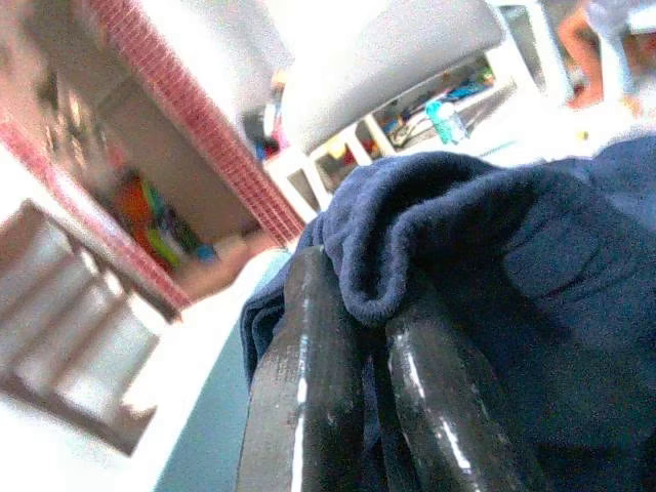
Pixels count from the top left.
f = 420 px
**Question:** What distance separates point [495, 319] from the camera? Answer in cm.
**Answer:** That's 9.1 centimeters.

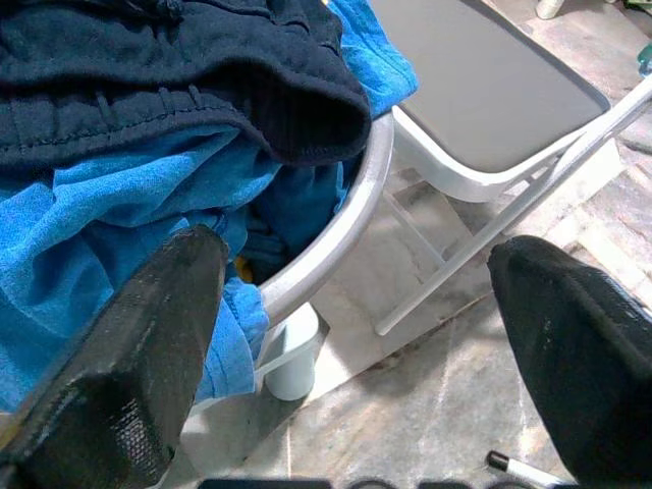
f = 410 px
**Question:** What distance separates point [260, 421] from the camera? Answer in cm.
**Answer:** That's 70.4 centimeters.

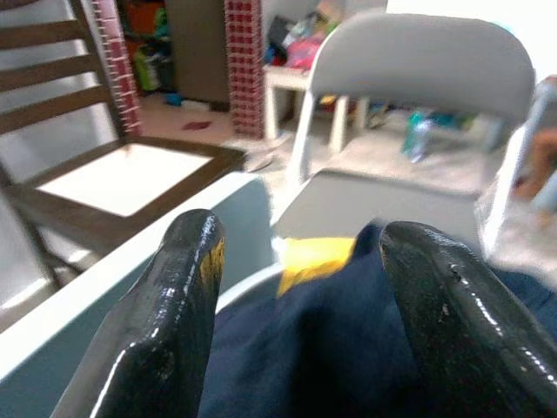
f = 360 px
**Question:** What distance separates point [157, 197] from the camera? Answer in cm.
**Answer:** That's 73.5 centimeters.

